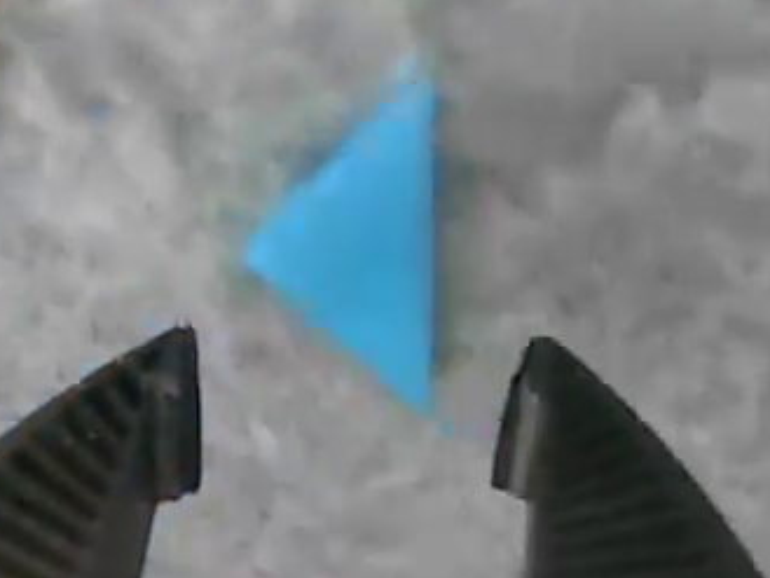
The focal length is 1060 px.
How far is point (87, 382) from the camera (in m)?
0.114
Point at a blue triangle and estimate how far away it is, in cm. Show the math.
Pixel: (347, 249)
Edge pixels: (249, 243), (434, 243)
Size in the image = 434 - 249 = 185 px
Actual size ≈ 2.6 cm
Depth = focal length · actual size / size in the image = 1060 · 2.6 / 185 = 14.9 cm
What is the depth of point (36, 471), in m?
0.101
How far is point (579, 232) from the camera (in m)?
0.147
